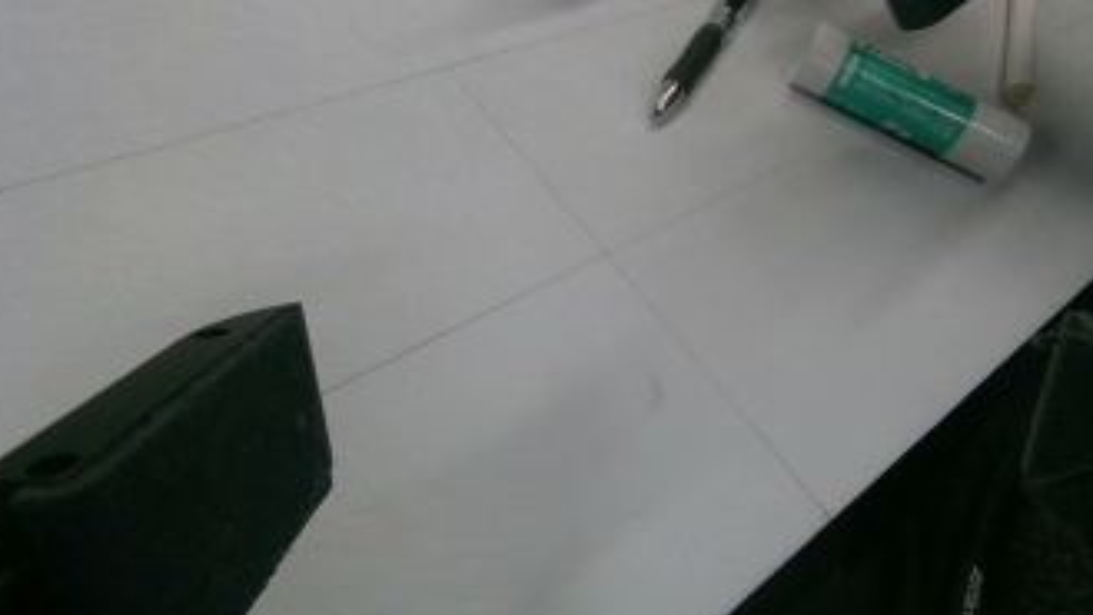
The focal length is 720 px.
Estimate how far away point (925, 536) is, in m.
0.245
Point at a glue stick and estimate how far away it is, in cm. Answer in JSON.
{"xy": [878, 91], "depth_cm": 28.5}
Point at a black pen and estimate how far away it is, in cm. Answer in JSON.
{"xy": [709, 41], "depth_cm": 28.4}
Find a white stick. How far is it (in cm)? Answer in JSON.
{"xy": [1018, 94], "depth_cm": 33.5}
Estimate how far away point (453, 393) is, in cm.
19.3
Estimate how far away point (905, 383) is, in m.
0.241
